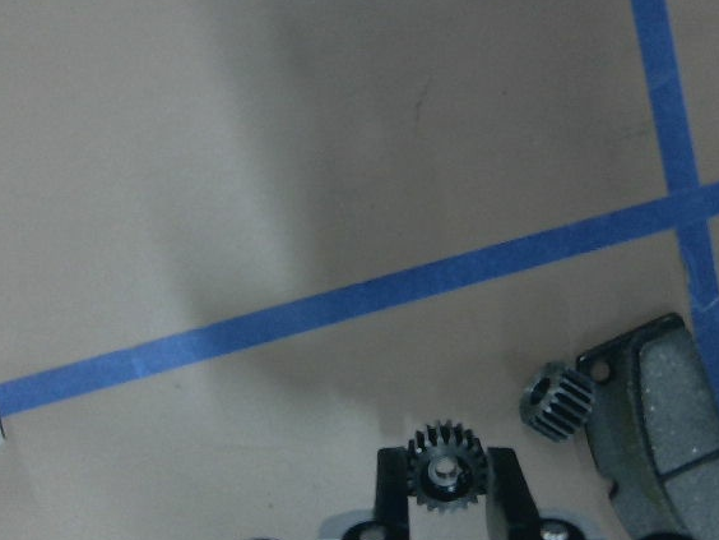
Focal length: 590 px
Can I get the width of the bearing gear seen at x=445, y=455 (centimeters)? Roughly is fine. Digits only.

2

